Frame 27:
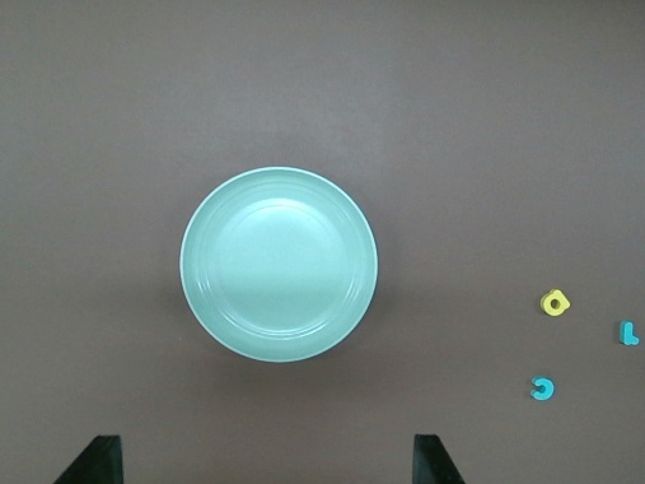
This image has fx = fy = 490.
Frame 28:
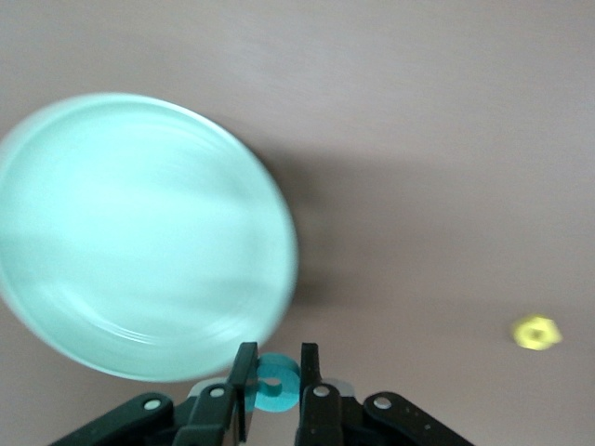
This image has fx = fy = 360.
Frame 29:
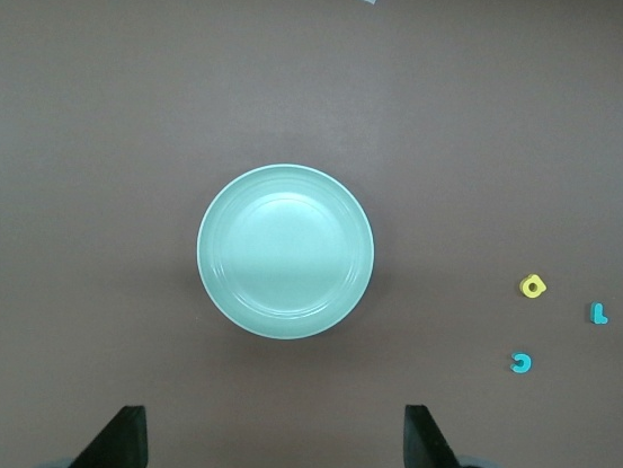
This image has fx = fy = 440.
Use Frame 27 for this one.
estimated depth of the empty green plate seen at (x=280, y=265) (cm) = 51.2
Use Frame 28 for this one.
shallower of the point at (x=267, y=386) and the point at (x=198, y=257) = point at (x=267, y=386)
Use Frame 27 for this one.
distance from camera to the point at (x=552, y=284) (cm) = 53.5
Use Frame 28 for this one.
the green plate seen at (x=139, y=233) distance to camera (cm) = 25.1
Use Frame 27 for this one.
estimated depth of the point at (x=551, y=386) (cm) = 54.1
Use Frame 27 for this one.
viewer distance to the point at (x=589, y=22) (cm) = 51.5
